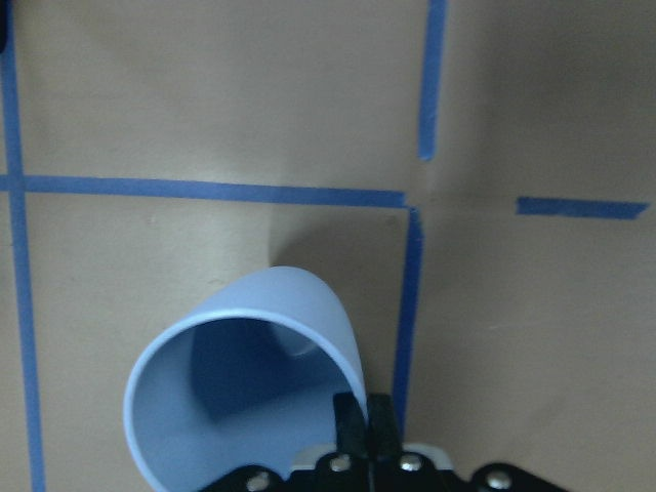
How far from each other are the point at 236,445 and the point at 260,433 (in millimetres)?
12

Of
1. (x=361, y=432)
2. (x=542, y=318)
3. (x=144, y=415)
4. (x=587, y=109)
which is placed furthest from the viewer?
(x=542, y=318)

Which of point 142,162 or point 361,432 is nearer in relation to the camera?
point 361,432

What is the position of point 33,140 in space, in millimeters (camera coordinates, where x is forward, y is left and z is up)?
(277, 175, 61)

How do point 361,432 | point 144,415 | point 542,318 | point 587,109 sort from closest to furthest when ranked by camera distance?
point 361,432 < point 144,415 < point 587,109 < point 542,318

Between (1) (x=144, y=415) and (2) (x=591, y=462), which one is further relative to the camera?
(2) (x=591, y=462)

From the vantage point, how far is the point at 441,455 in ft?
0.417

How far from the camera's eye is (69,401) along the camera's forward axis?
0.310 m

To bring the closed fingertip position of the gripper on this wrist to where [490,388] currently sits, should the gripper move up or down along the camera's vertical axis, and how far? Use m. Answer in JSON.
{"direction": "down", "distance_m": 0.030}

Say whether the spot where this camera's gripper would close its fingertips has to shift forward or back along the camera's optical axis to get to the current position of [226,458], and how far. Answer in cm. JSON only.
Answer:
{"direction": "forward", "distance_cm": 2.0}

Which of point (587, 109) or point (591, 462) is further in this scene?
point (591, 462)

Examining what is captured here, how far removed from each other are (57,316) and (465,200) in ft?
0.854

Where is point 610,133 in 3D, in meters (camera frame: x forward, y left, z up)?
(0.260, -0.153, 0.061)

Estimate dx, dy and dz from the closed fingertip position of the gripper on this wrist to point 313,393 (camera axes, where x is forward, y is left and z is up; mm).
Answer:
(60, 21, -10)

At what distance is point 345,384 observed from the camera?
0.210 metres

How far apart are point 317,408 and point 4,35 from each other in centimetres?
26.7

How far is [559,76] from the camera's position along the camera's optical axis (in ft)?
0.838

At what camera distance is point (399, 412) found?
11.78 inches

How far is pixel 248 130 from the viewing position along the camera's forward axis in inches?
10.61

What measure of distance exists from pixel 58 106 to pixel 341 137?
0.164 meters

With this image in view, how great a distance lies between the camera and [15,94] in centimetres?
27.2

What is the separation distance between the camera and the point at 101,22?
26.2 centimetres

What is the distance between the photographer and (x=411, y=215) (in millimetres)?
274

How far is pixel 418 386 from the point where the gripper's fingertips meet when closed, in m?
0.144

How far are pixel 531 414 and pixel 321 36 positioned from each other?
0.845 ft

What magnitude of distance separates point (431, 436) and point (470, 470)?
0.118ft

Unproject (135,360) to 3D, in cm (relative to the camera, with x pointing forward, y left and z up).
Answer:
(30.2, 12.5, -7.3)
